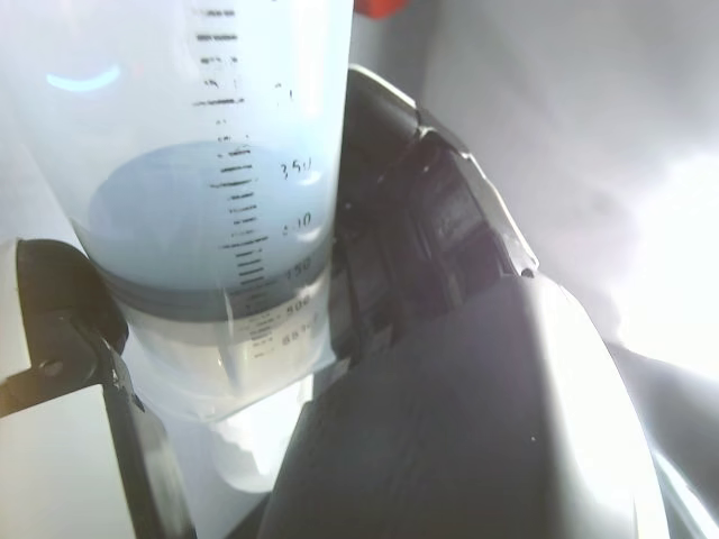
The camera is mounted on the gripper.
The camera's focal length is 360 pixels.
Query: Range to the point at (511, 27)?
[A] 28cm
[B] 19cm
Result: A
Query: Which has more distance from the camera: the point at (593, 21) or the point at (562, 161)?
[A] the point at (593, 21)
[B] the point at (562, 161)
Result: B
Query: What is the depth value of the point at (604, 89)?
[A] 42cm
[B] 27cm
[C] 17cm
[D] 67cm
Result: B
